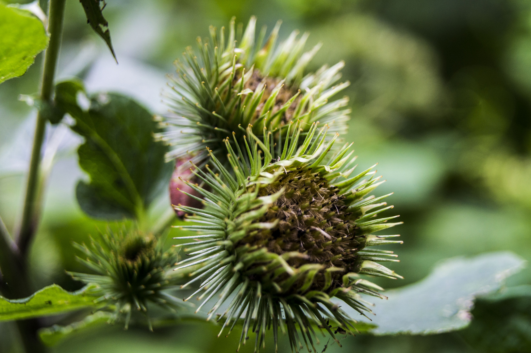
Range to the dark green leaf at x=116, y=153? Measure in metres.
0.104 m
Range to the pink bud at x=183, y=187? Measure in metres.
0.093 m
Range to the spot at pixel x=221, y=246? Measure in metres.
0.083 m
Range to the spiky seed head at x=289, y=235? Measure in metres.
0.081 m
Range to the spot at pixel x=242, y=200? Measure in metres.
0.081 m
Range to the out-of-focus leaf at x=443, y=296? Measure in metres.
0.109 m
